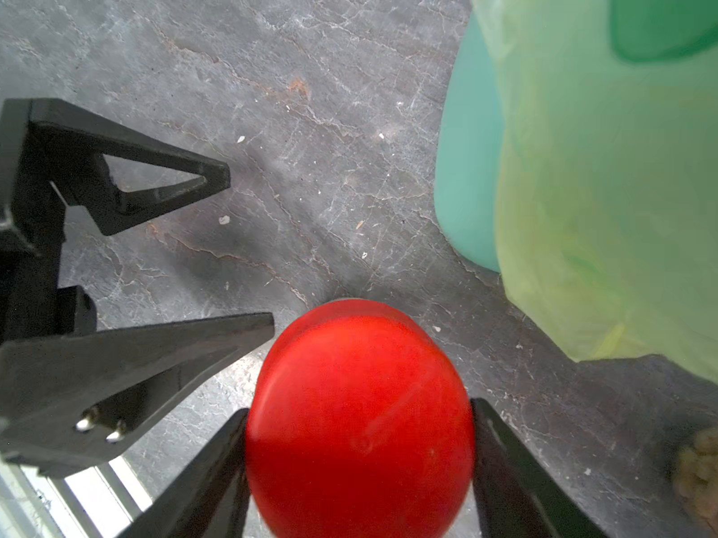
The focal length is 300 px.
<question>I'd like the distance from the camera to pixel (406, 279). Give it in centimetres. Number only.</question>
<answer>22</answer>
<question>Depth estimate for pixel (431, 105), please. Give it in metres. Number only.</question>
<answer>0.23</answer>
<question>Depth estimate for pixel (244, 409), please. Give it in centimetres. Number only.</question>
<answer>9</answer>
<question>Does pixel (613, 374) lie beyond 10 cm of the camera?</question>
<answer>Yes.</answer>
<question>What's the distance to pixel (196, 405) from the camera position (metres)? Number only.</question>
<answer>0.21</answer>
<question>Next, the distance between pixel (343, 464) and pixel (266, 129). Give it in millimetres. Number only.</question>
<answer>224</answer>
